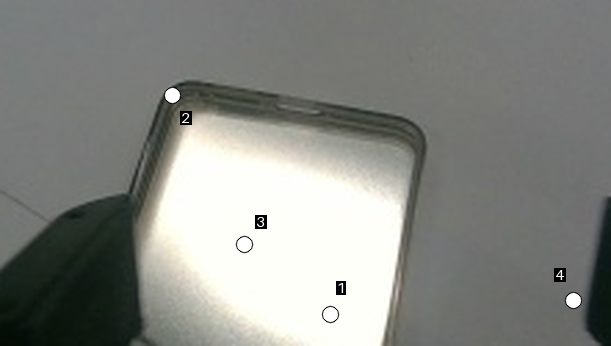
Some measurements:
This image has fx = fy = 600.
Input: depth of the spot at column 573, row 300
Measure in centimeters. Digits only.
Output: 16.0
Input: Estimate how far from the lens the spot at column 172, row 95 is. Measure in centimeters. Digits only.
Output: 18.8
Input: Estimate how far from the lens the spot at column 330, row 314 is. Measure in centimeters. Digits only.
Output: 16.2
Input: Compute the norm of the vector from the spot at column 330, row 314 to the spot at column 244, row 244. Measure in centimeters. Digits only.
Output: 3.1
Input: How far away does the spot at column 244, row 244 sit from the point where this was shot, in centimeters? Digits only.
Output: 17.1
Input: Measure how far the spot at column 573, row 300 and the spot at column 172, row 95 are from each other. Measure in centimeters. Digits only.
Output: 13.1
